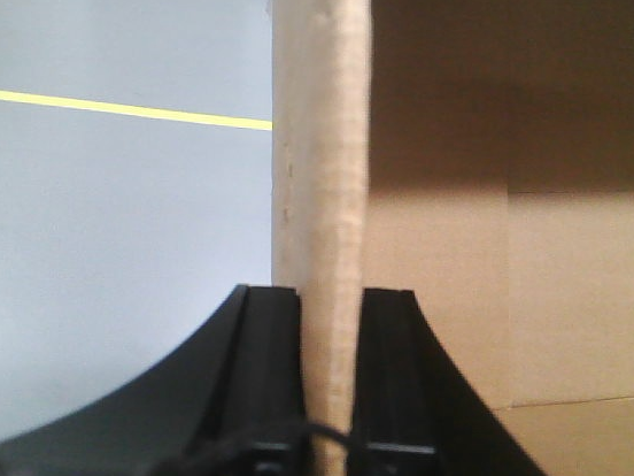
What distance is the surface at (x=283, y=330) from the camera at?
Approx. 3.9 in
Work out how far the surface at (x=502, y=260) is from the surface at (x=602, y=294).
Approx. 2.6 in
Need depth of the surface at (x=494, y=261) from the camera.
Approx. 13.5 in
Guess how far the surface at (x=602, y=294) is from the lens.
Approx. 13.8 in
